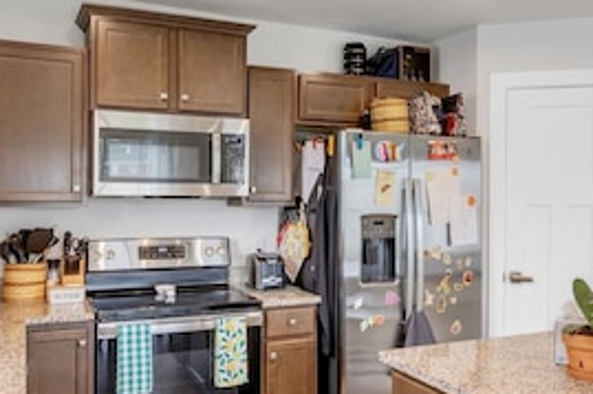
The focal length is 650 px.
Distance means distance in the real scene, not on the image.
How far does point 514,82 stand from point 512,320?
1424 mm

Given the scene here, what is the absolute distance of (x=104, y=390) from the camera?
118 inches

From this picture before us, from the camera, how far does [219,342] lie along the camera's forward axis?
3138 millimetres

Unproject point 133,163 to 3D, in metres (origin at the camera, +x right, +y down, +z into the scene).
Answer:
(-0.80, -0.16, 3.37)

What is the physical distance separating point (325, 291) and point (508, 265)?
1.16m

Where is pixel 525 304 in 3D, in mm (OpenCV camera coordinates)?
(1372, 643, 3732)

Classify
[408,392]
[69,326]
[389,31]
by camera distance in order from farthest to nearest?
[389,31] → [69,326] → [408,392]

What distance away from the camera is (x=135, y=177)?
11.0 ft

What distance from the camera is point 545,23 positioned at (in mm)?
3755

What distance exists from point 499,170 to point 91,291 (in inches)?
93.5

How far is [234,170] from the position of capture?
11.5 ft

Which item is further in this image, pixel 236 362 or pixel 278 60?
pixel 278 60

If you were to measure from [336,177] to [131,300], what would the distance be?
1.21 metres

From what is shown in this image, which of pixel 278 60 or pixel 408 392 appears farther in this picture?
pixel 278 60

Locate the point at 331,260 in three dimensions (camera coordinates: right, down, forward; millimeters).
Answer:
(201, 339, 3427)

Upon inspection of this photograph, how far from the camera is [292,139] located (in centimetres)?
369

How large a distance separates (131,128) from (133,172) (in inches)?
8.7

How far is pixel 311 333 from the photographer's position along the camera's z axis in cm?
339

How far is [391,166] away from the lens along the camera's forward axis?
348cm

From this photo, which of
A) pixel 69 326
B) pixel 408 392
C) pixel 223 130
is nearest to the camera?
pixel 408 392

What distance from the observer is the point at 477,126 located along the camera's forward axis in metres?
3.88

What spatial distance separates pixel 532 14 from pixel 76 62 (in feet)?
8.12

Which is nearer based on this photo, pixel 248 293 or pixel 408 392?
pixel 408 392
